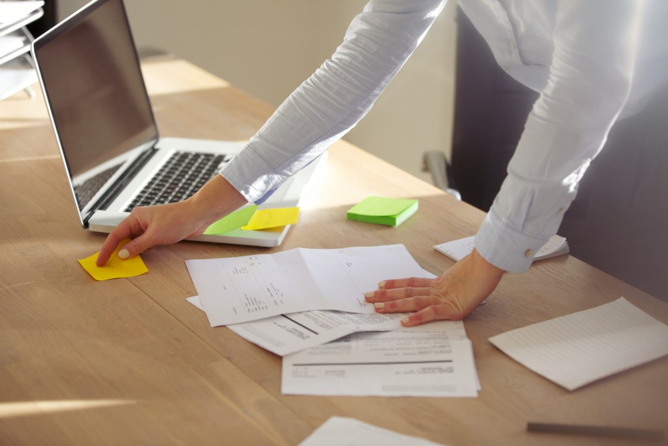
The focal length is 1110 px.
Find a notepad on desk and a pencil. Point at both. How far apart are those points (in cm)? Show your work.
Notepad on desk: pixel (468, 245), depth ~ 134.5 cm
Pencil: pixel (595, 430), depth ~ 103.2 cm
Gap in the image plane ~ 18.6 cm
Depth gap = 134.5 - 103.2 = 31.3 cm
Total distance = sqrt(gap in the image plane**2 + depth gap**2) = sqrt(18.6**2 + 31.3**2) = 36.4 cm
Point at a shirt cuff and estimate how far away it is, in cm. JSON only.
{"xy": [505, 245], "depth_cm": 114.8}
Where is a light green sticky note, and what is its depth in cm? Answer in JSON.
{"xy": [383, 211], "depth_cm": 142.2}
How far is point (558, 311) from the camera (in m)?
1.210
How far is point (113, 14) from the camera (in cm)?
154.5
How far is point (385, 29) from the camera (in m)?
1.319
